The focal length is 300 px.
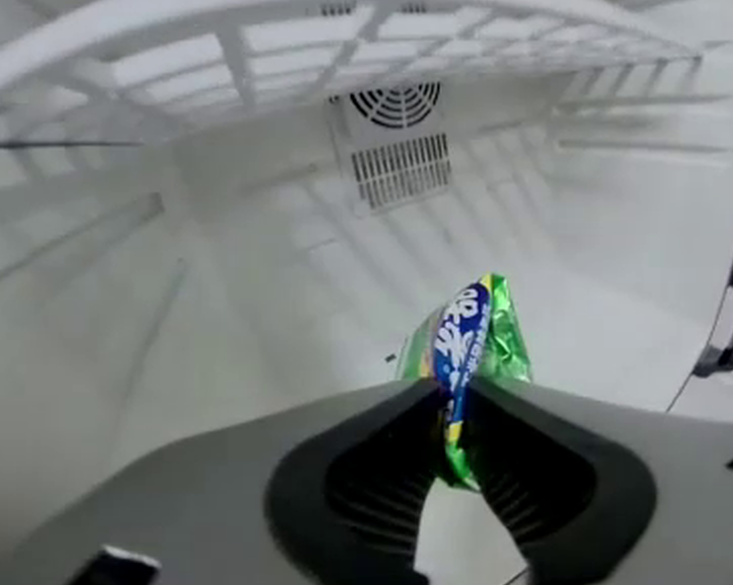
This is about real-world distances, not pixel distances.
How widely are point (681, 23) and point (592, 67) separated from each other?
0.308ft

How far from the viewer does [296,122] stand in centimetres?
16.1

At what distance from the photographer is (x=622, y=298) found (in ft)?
0.830

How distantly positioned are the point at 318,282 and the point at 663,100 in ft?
1.046

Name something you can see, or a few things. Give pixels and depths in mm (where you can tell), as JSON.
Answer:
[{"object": "snack bag", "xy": [470, 337]}, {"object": "vent", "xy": [397, 112], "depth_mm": 177}, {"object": "shelf", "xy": [318, 13]}]

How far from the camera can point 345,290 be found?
22.3 centimetres

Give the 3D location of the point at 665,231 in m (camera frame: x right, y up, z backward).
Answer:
(0.277, 0.045, -0.199)

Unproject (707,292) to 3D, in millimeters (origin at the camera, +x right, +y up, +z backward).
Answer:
(307, -19, -178)

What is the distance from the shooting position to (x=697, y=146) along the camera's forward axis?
0.138 metres

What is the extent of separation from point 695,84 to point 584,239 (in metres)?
0.197

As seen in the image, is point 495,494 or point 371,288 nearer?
point 495,494

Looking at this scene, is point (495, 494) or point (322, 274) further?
point (322, 274)

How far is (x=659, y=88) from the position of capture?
14.3 centimetres

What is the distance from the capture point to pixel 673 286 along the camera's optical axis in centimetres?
21.0

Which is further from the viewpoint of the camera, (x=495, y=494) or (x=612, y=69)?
(x=612, y=69)

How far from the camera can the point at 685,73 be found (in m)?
0.116

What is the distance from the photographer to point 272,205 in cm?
17.9

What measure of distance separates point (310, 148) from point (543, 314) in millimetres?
268
